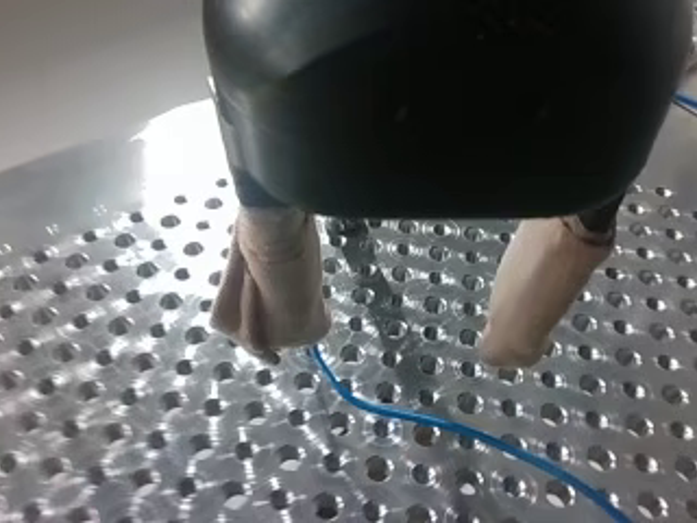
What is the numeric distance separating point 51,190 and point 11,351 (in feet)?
0.284

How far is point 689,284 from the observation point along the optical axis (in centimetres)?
26.5

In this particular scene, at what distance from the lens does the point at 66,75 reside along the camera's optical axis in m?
0.361

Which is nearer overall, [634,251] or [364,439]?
[364,439]

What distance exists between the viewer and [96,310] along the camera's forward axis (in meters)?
0.250

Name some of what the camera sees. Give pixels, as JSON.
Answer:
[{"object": "thin blue cable", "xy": [428, 419]}]

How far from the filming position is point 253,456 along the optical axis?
211 millimetres

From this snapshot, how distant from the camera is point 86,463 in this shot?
0.209m

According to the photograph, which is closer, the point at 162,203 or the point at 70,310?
the point at 70,310

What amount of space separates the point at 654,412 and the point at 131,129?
26.1cm

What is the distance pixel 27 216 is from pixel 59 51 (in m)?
0.138

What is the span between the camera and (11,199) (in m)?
0.291

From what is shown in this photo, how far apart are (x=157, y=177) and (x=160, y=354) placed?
0.099 meters

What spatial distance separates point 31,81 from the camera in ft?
1.169

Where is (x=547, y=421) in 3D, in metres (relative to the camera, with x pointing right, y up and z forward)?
(0.068, -0.055, 0.223)

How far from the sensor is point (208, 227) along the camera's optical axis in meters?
0.281

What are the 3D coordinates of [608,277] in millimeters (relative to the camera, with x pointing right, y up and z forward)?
(106, -7, 266)

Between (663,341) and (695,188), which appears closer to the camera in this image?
(663,341)
